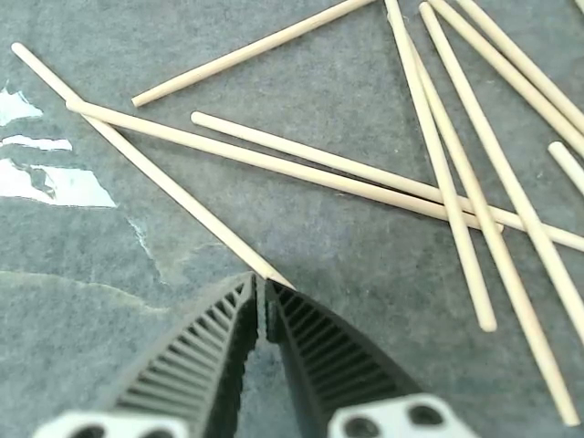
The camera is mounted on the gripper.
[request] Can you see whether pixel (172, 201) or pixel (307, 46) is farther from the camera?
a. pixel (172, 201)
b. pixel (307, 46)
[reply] b.
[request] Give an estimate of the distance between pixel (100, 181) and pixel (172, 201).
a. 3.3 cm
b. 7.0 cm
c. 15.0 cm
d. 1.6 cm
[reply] a.
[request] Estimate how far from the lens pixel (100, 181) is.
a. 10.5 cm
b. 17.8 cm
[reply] b.
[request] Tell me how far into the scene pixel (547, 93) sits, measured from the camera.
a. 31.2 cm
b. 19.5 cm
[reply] b.
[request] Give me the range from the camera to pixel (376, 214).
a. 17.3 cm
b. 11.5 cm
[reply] a.
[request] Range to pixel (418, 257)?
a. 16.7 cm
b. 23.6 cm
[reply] a.
